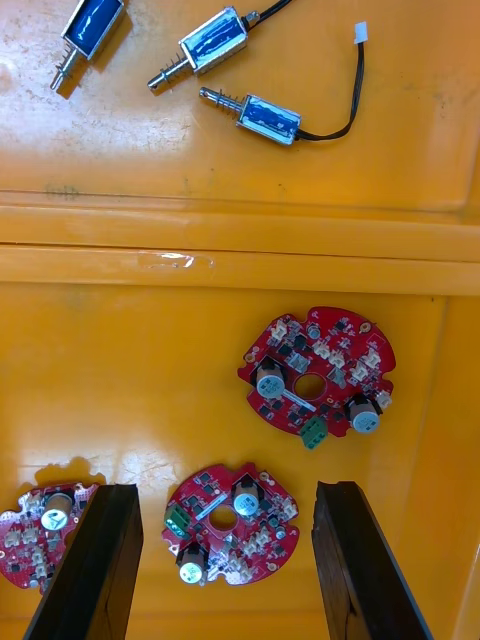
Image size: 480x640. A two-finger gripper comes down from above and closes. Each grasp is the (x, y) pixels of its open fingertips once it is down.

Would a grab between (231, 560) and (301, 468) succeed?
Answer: No

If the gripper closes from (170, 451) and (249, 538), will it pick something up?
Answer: No

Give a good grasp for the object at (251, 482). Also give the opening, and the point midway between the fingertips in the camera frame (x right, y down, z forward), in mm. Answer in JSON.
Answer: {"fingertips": [[231, 471], [296, 556]], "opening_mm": 89, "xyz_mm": [24, 142, 270]}

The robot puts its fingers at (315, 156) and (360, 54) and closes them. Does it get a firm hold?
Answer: No

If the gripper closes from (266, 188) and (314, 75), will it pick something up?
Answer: Yes

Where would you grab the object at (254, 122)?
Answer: [[262, 163], [282, 84]]

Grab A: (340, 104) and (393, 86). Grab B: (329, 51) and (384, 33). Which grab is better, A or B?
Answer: B

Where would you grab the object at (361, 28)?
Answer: [[331, 53], [382, 41]]

